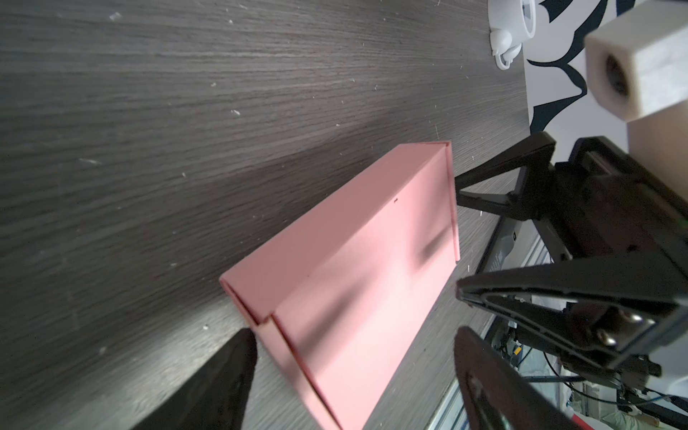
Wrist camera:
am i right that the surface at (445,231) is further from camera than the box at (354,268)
Yes
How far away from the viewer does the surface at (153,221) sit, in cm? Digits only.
10.7
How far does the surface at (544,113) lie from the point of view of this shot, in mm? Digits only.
536
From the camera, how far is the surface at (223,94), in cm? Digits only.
12.6
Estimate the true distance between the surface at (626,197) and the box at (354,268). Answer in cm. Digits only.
13.9
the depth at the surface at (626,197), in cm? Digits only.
12.0
